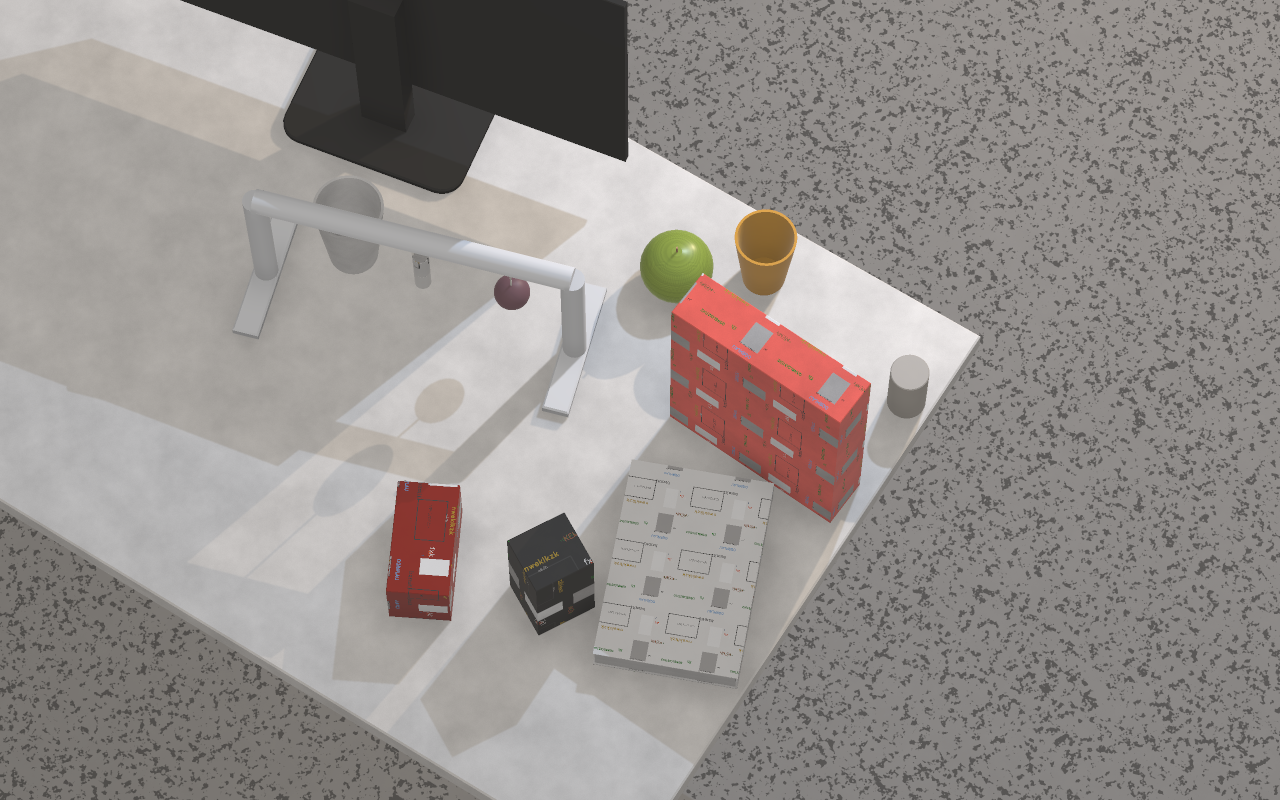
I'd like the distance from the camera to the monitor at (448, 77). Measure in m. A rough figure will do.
From the lens, the monitor at (448, 77) is about 5.0 metres away.
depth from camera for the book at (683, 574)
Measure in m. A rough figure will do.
Along the camera's viewing axis, the book at (683, 574) is 4.9 metres out.
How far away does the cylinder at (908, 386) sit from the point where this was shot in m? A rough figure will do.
The cylinder at (908, 386) lies at roughly 4.9 metres from the camera.
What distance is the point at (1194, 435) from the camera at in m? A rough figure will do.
The estimated depth of the point at (1194, 435) from the camera is 5.8 metres.
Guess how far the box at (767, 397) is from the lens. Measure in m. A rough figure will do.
The z-distance from the camera to the box at (767, 397) is 4.8 metres.
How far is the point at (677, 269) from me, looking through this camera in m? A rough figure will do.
The camera sees the point at (677, 269) at a depth of 5.0 metres.
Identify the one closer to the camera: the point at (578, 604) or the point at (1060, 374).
Between the point at (578, 604) and the point at (1060, 374), the one closer to the camera is the point at (578, 604).
